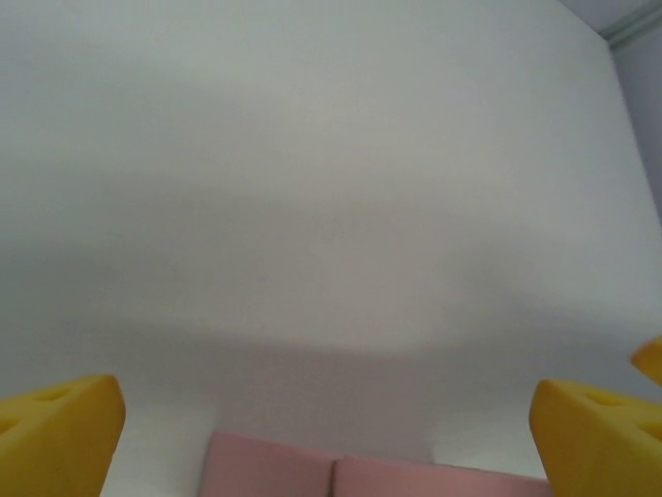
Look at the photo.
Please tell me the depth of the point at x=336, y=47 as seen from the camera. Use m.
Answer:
0.303 meters
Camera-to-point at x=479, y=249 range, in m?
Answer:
0.339 meters
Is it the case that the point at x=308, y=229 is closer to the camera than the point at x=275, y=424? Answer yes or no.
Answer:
No
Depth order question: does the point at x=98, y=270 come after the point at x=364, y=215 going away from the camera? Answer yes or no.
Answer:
No
